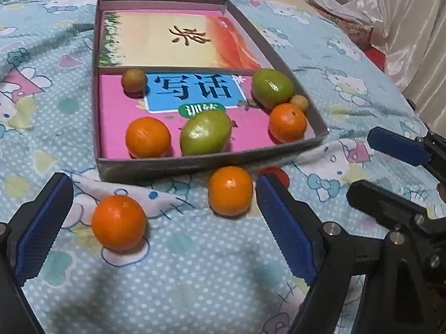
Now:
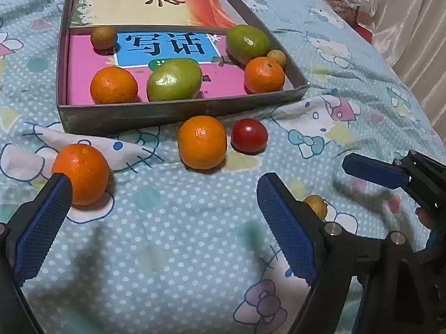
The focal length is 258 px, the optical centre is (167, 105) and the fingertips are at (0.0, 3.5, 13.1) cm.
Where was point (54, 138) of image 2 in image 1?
[91, 187]
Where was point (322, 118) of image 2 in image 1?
[339, 161]
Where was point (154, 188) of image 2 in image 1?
[186, 234]
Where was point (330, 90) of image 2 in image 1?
[347, 131]
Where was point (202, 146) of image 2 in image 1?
[231, 196]
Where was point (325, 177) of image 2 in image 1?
[339, 218]
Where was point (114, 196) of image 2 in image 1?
[149, 241]
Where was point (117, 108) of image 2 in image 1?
[153, 161]
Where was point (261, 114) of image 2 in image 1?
[284, 161]
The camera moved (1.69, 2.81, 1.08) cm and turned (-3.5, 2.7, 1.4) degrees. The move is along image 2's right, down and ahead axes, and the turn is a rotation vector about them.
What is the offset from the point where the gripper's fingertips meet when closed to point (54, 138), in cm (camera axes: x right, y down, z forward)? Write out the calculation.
In image 1: (91, 187)
Lens distortion: too large to triangulate
Estimated depth ≈ 17.2 cm
Right of the camera ≈ -8.1 cm
Down from the camera ≈ 2.4 cm
From the fingertips = (right, down, depth) − fingertips = (-8.1, 2.4, 17.2) − (0.0, 3.5, 13.1) = (-8.1, -1.1, 4.1) cm
Between the fingers? no
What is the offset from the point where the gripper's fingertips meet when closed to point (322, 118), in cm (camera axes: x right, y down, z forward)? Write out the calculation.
In image 1: (339, 161)
Lens distortion: too large to triangulate
Estimated depth ≈ 22.8 cm
Right of the camera ≈ 15.8 cm
Down from the camera ≈ 1.4 cm
From the fingertips = (right, down, depth) − fingertips = (15.8, 1.4, 22.8) − (0.0, 3.5, 13.1) = (15.8, -2.1, 9.7) cm
Between the fingers? no
